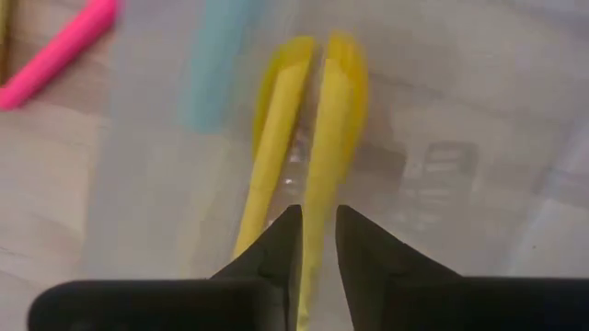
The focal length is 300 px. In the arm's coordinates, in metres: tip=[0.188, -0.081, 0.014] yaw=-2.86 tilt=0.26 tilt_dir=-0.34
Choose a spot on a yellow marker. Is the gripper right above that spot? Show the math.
Yellow marker: at (317, 165)
Where the gripper would land: (328, 195)
Gap right in the image ≈ -0.006 m
Gap up in the image ≈ 0.013 m
Image right, in the arm's axes = (cos(yaw), sin(yaw)) = (cos(-2.86), sin(-2.86)) = (-0.961, -0.278)
Image up, in the arm's axes = (-sin(yaw), cos(yaw)) = (0.278, -0.961)
Move = gap right · image right + gap up · image up = -0.006 · (-0.961, -0.278) + 0.013 · (0.278, -0.961) = (0.009, -0.011) m
Goal = tip + move = (0.188, -0.081) + (0.009, -0.011) = (0.197, -0.092) m
Length of the move = √(0.009² + (-0.011)²) = 0.014 m
Lined up (within 0.02 m)? 0.014 < 0.02, so yes
